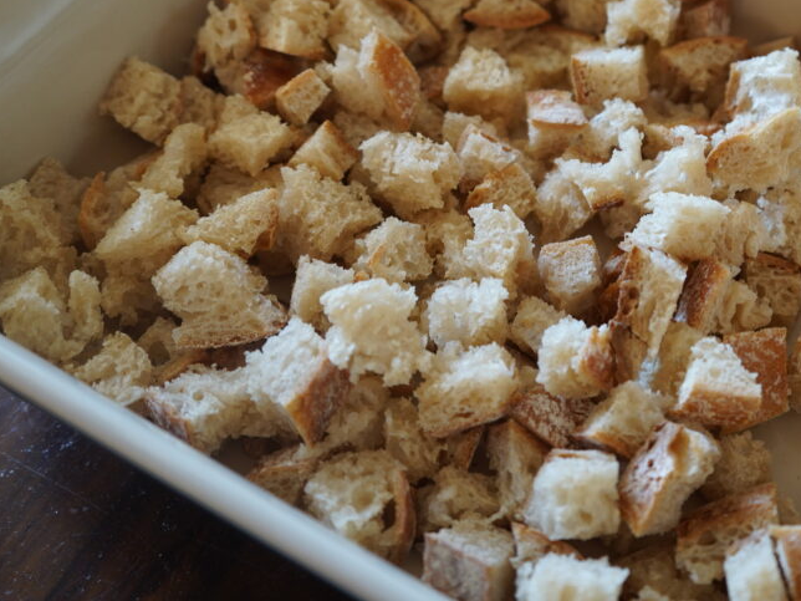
Operator: What is the distance between the camera and the bread cube at pixel (664, 477)? Reply in plain English.
Robot: Depth: 32 cm.
